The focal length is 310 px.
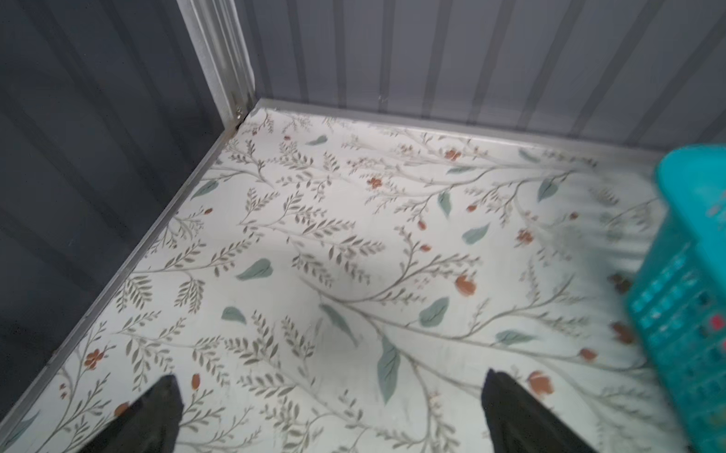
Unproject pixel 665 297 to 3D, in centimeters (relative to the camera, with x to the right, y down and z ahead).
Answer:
(17.9, 3.9, 20.7)

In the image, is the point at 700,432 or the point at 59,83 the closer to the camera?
the point at 700,432

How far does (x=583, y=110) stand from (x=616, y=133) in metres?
0.048

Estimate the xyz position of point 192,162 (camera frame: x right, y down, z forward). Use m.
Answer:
(-0.226, -0.080, 0.389)

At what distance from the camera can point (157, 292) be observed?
0.252 m

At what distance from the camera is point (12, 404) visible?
0.774ft

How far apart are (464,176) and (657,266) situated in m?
0.158

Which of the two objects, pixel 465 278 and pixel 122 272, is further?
pixel 122 272

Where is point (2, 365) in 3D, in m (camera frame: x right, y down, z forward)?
(-0.289, 0.104, 0.225)

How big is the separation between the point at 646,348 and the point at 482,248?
0.116 metres

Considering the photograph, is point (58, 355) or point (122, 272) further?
point (122, 272)

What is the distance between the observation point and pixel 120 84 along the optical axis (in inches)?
10.76

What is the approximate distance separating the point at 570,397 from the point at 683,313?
0.077 metres

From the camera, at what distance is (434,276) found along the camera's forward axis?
26.5 cm

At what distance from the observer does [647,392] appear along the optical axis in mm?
223

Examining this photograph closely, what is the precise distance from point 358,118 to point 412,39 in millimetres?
100

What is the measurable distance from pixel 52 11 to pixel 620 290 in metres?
0.480

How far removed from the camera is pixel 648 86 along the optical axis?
334 millimetres

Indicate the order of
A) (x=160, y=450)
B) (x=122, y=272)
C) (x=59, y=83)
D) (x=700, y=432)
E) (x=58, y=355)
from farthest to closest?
(x=122, y=272), (x=58, y=355), (x=59, y=83), (x=700, y=432), (x=160, y=450)

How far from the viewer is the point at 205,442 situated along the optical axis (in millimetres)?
195

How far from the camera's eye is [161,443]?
8.0cm

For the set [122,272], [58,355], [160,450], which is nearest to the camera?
[160,450]

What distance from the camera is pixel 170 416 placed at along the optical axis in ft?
0.276
